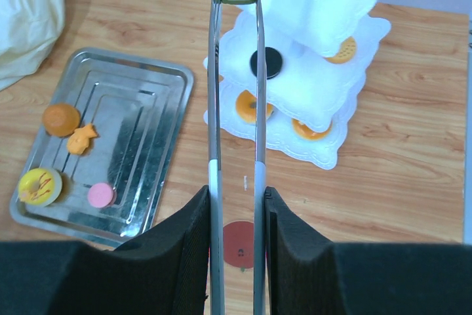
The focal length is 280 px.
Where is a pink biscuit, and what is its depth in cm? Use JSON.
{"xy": [100, 193], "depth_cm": 49.4}
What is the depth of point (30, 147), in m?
0.527
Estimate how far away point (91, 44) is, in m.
0.570
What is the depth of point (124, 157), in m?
0.516
